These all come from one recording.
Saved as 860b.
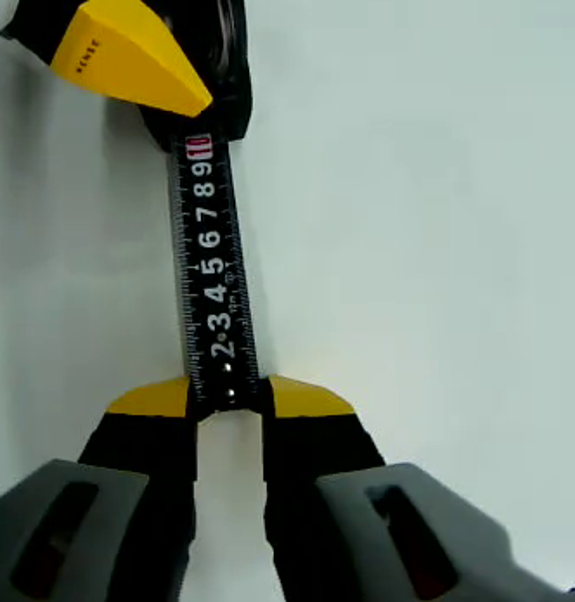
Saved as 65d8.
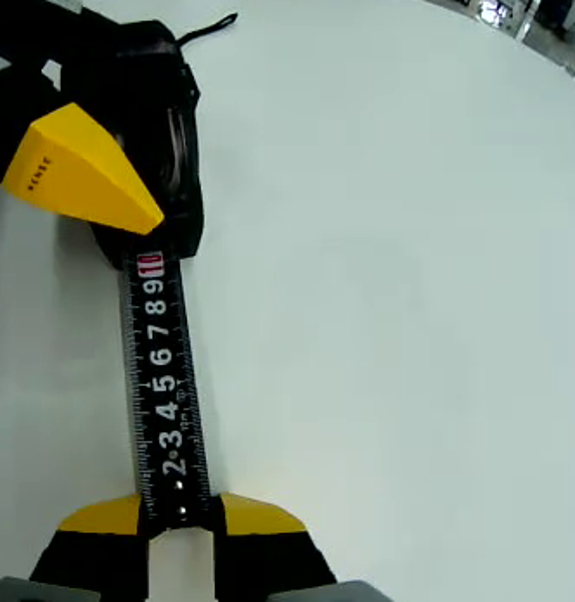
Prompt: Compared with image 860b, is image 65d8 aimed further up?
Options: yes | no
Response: yes

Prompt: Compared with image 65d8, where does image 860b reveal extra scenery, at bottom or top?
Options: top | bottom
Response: bottom

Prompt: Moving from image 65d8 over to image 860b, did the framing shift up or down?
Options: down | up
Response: down

